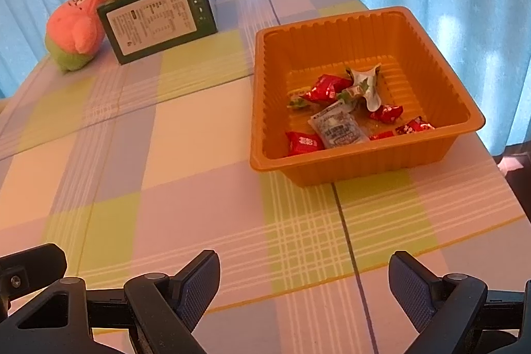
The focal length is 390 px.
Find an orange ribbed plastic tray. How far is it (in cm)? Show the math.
Position in the image: (264, 98)
Edges: (252, 114), (456, 75)
Span in the image = √((456 − 252)² + (114 − 75)²) = 208 px
Actual span ≈ 21.6 cm
Depth = focal length × actual span ÷ span in the image = 390 × 21.6 ÷ 208 = 40.5 cm
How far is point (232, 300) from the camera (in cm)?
32.0
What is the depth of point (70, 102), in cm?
62.3
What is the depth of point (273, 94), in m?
0.440
